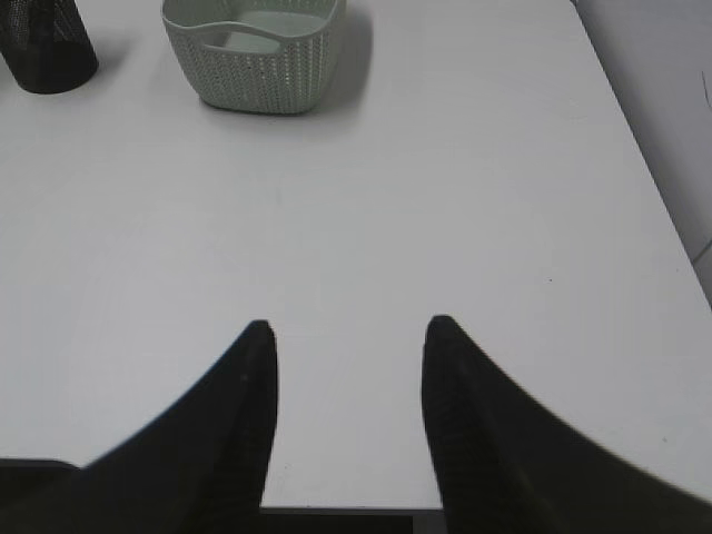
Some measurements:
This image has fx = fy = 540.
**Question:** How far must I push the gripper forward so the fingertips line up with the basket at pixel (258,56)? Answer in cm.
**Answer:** The basket at pixel (258,56): 37.5 cm.

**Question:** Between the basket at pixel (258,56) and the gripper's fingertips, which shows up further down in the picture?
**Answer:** In the picture, the gripper's fingertips appear further down.

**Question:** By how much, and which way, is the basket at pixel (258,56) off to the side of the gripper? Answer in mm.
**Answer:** Estimate: 70 mm left.

